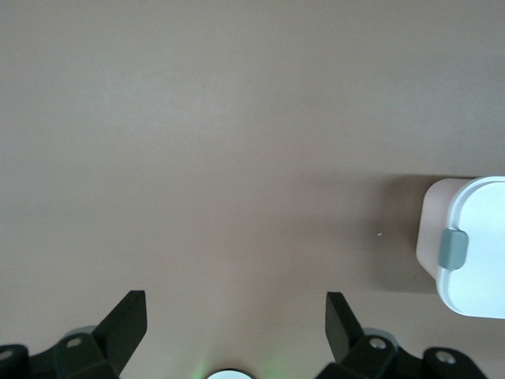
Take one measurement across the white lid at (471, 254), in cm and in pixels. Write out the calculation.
True size ~ 22.7 cm
Edge pixels: (471, 181), (471, 315)
Size in the image = 315 - 181 = 134 px
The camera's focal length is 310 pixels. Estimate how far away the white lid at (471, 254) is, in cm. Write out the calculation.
Depth = focal length * true size / size in the image = 310 * 22.7 / 134 = 52.5 cm
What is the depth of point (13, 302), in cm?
69.7
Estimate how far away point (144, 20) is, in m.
0.580
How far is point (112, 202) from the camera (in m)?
0.648
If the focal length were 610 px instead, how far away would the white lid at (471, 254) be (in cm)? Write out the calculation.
Depth = focal length * true size / size in the image = 610 * 22.7 / 134 = 103.3 cm
